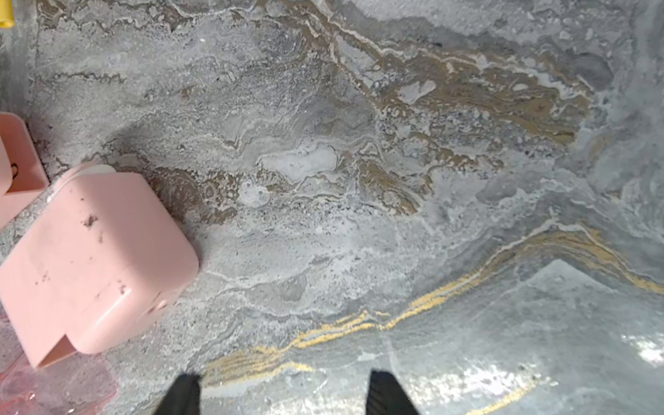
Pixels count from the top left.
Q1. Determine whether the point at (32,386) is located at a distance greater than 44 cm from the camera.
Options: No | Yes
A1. No

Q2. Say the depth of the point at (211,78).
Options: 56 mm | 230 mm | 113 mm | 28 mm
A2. 230 mm

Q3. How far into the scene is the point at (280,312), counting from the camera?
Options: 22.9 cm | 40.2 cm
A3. 22.9 cm

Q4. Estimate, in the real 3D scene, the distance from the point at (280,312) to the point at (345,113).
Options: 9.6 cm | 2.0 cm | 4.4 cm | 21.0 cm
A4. 9.6 cm

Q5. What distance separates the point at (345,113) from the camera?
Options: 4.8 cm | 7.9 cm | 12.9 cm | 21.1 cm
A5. 21.1 cm

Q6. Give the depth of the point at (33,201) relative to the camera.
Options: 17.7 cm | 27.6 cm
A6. 27.6 cm

